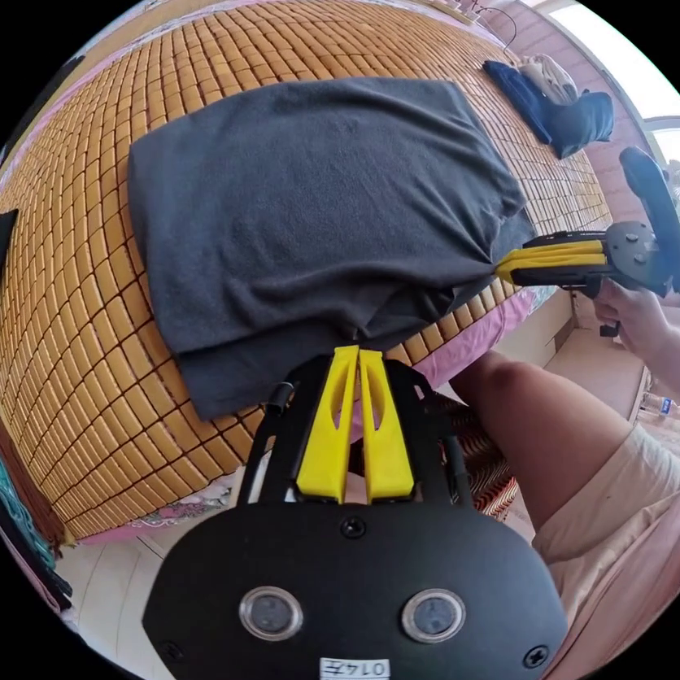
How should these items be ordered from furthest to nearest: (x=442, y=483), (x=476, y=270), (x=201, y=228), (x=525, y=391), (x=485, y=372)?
(x=485, y=372) > (x=525, y=391) > (x=476, y=270) > (x=201, y=228) > (x=442, y=483)

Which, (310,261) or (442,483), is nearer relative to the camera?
(442,483)

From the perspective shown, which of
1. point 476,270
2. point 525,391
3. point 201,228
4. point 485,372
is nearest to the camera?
point 201,228

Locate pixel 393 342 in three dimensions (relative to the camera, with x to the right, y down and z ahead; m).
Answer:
(0.055, 0.003, 0.232)

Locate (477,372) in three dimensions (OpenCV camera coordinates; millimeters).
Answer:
(312, 72, 457)

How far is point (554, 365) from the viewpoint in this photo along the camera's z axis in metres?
1.078

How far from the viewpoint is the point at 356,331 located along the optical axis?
218 millimetres

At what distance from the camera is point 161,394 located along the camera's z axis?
0.188m

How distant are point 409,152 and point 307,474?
0.328 metres

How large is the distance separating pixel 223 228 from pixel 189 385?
147 millimetres

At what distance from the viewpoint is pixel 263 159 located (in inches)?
7.38

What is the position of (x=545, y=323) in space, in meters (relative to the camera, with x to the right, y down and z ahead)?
(1.324, -0.122, 1.106)

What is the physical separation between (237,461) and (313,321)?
0.163 metres

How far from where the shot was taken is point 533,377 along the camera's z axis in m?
0.321

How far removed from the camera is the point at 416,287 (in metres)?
0.220

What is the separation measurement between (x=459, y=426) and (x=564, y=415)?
23.4cm

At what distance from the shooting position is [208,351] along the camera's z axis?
19.4 cm

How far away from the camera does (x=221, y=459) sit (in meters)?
0.202

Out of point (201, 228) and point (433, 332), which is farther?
point (433, 332)

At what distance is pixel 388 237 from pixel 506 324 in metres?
0.234

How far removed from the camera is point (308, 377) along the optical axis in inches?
3.94

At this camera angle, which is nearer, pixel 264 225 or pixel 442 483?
pixel 442 483

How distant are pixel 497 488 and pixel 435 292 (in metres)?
0.415
